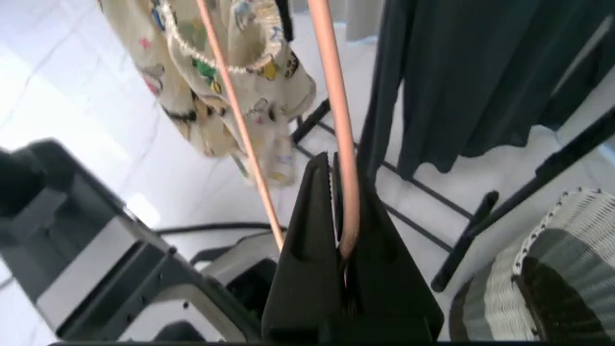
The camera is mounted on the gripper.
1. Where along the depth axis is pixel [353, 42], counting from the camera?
150.1 centimeters
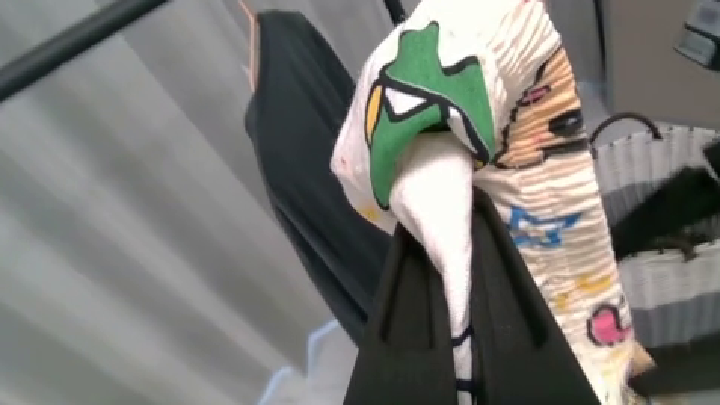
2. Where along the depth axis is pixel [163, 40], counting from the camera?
108.0 centimeters
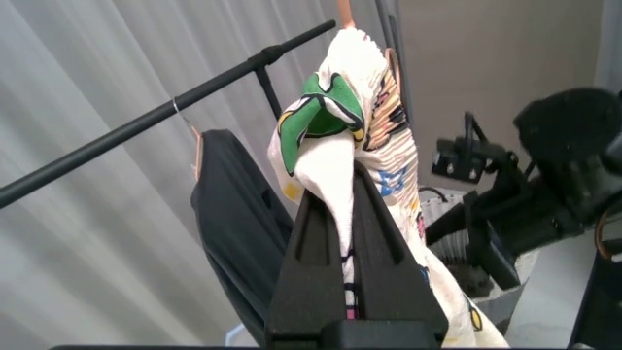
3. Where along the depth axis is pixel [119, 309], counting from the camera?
112.3 centimeters
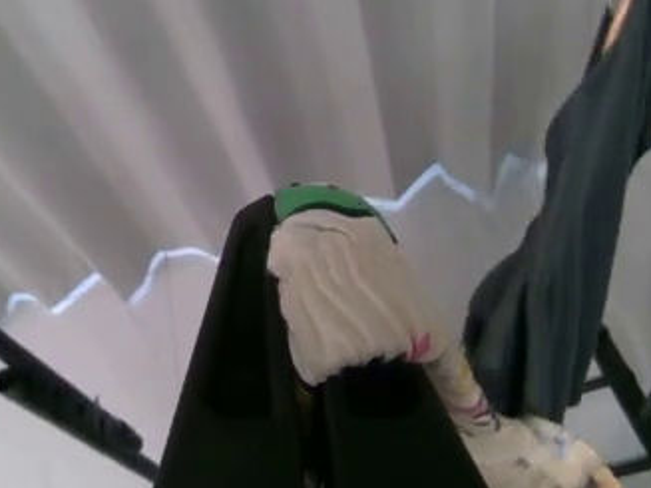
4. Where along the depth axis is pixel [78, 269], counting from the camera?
145.2 centimeters
